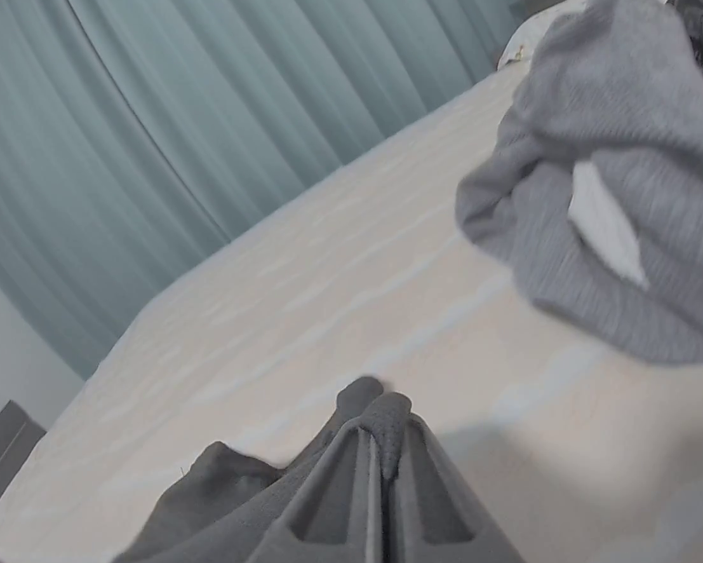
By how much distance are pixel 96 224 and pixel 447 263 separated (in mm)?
1711

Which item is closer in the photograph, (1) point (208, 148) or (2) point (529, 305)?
(2) point (529, 305)

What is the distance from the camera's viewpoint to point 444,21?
989 millimetres

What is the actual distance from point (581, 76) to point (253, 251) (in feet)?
2.20

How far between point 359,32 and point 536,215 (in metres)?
1.20

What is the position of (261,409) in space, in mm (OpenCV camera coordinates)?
(-67, 95, 236)

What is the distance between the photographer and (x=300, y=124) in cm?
115.2

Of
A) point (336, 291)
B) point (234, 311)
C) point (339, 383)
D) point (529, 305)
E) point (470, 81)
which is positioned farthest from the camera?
point (470, 81)

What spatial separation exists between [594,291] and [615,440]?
59 mm

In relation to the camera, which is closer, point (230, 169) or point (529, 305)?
point (529, 305)

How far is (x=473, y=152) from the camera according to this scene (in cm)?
38.9

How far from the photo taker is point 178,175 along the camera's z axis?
1236mm

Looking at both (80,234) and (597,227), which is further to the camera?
(80,234)

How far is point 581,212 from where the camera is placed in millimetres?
129

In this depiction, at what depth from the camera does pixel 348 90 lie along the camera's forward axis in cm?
109.3

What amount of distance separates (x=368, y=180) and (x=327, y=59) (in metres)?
0.77

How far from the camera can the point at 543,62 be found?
14.0 cm

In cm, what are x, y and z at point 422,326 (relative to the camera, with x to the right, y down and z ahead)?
(4.5, 2.9, 20.5)

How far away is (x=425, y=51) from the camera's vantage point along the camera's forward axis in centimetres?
102.1

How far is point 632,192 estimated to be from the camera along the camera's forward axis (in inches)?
3.79

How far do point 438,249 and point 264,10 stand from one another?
1.22m

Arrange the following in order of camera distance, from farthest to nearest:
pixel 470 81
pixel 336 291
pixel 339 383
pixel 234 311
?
pixel 470 81 > pixel 234 311 > pixel 336 291 > pixel 339 383

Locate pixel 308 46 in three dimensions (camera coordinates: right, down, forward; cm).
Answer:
(-16.9, -83.9, 101.1)
